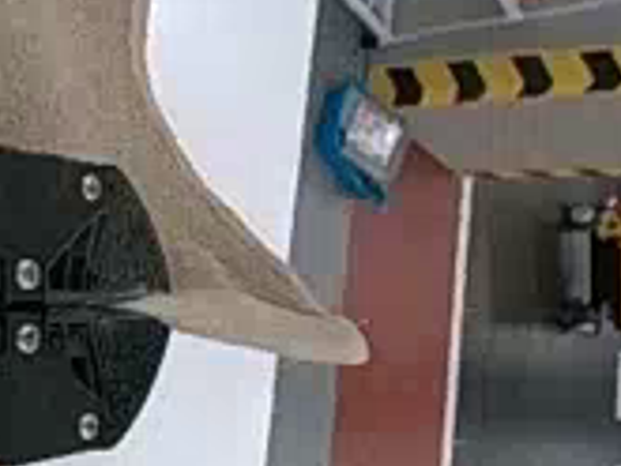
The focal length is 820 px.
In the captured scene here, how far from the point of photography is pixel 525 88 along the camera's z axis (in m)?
2.19

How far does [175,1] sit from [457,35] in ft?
6.32

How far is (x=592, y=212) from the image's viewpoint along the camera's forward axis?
453.1 cm

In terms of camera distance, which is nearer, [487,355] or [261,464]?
[261,464]

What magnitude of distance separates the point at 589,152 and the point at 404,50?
717 millimetres

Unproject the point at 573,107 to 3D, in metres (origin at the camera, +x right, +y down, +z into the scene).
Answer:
(0.749, -0.361, 2.272)

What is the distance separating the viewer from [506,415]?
12.362 feet

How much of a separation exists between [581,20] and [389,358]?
121.9 cm

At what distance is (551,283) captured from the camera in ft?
14.75

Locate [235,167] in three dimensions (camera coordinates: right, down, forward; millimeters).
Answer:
(-41, -37, 491)

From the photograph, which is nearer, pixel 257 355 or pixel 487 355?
pixel 257 355

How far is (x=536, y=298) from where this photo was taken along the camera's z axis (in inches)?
166.83

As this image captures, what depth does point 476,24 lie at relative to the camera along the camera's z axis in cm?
220.4

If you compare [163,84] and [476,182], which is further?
[476,182]

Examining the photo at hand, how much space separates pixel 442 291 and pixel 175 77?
2.70 m

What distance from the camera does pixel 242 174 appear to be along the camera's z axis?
498mm

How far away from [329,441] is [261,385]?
1.92m

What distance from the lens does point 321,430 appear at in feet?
7.55

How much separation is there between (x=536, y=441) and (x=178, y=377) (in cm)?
412.8

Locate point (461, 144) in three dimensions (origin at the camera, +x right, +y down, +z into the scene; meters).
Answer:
(0.500, -0.291, 2.688)

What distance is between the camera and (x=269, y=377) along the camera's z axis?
20.23 inches
